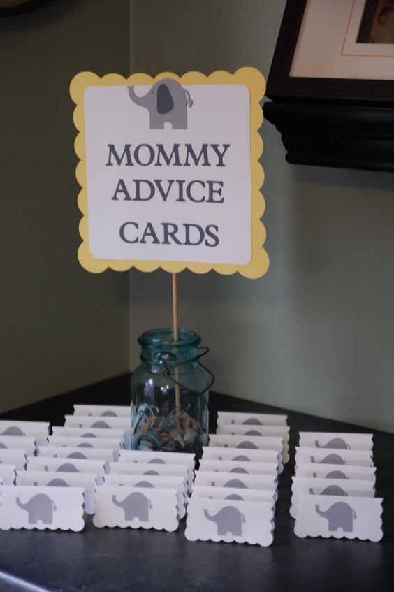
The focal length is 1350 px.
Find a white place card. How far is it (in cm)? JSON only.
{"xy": [230, 521], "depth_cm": 148.4}
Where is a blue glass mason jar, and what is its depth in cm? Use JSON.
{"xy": [170, 393], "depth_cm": 168.0}
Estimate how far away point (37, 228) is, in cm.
189.3
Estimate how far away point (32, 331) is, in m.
1.906
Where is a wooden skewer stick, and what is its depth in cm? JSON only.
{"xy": [175, 339], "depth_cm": 168.2}
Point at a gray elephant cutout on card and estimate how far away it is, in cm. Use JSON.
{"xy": [165, 104], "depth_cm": 161.5}
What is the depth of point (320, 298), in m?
1.855
